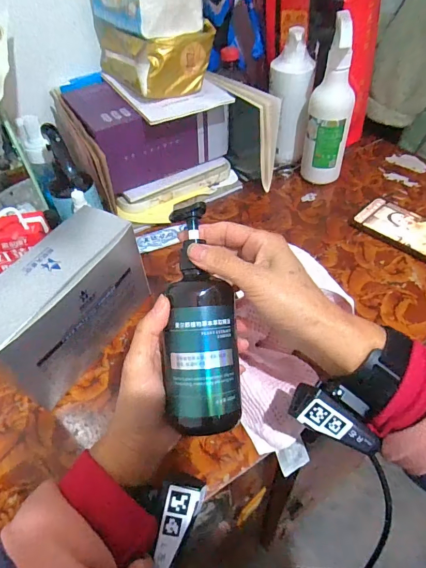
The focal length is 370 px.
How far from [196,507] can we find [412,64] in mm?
679

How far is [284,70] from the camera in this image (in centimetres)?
54.7

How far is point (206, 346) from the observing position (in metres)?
0.29

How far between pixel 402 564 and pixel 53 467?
135.5 centimetres

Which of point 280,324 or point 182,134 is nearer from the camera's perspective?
point 280,324

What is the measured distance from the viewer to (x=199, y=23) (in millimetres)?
474

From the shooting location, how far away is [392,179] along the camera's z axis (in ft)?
2.03

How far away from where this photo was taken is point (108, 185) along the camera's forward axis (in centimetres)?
50.2

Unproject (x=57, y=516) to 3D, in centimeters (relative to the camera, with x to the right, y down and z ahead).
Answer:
(-10.0, 15.0, 23.7)

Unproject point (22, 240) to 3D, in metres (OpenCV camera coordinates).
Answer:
(-0.212, -0.048, 0.410)

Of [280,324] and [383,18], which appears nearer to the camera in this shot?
[280,324]

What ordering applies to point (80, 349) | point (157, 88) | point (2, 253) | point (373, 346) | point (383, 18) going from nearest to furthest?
point (373, 346) < point (80, 349) < point (2, 253) < point (157, 88) < point (383, 18)

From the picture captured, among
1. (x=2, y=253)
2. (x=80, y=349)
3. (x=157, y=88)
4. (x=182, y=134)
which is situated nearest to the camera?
(x=80, y=349)

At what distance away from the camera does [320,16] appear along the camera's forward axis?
1.727 feet

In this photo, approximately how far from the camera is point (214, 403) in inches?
11.16

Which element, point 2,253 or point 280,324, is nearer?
point 280,324

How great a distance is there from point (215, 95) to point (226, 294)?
36.0cm

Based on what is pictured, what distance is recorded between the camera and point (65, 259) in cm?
35.0

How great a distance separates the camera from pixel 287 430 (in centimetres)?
34.2

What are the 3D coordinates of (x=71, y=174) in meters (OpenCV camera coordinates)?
(-0.171, -0.132, 0.445)

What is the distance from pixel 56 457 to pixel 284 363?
0.781 ft

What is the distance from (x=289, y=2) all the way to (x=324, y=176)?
250 mm

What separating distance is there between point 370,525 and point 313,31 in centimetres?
137.9
